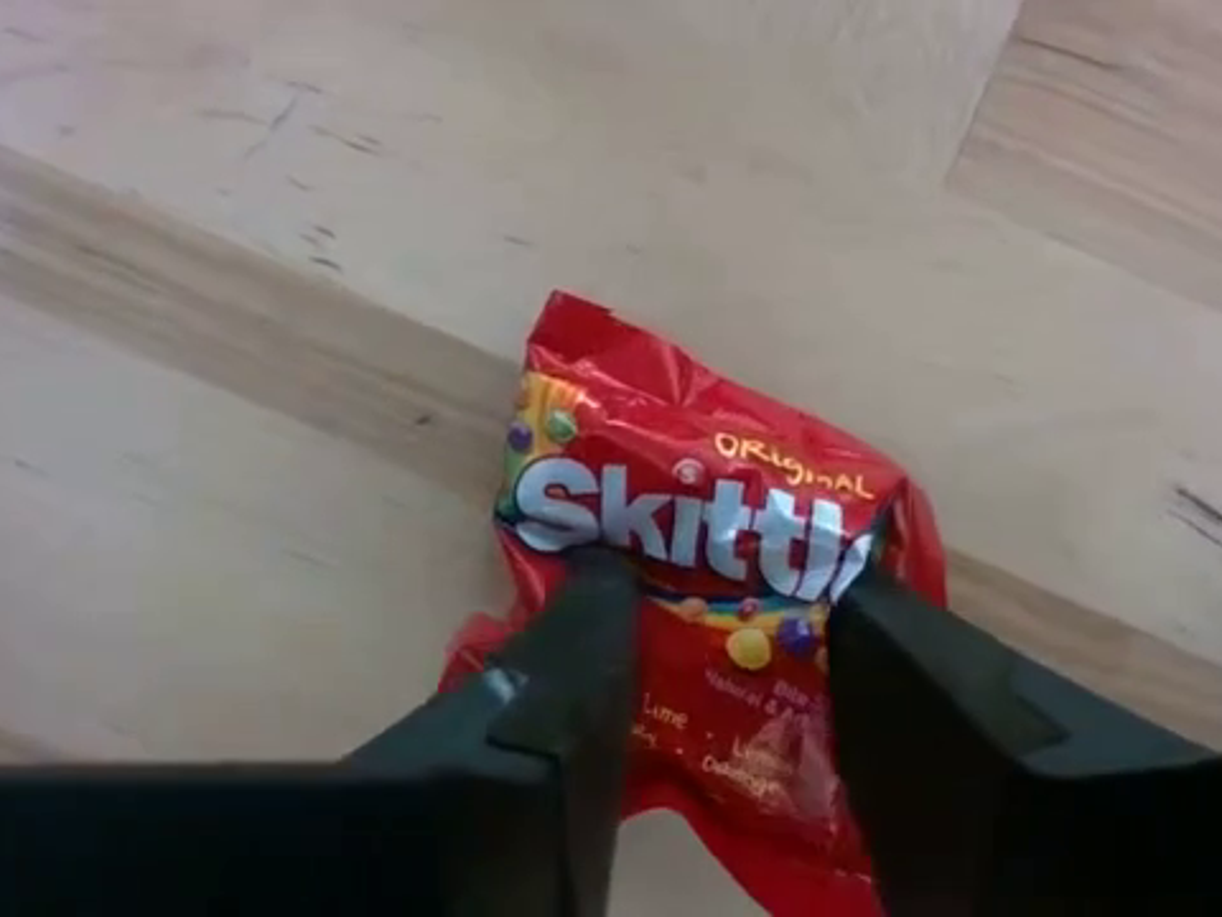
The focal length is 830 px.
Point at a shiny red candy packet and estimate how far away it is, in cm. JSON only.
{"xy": [663, 467], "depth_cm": 8.9}
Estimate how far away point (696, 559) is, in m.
0.091
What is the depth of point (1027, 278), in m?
0.109
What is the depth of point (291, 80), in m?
0.108
